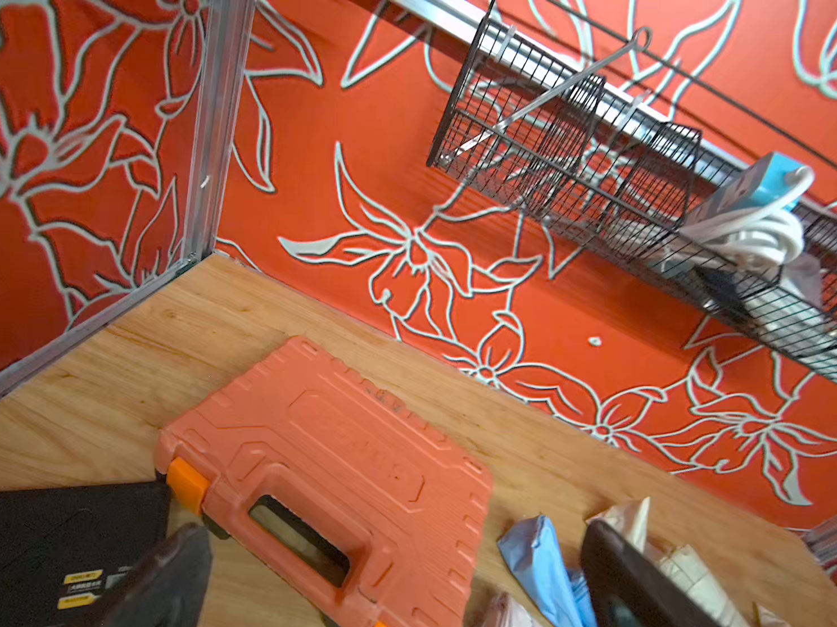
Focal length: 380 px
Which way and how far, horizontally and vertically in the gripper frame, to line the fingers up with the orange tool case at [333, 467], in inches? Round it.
2 in to the left; 6 in down

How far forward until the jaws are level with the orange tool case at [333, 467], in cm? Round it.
around 18 cm

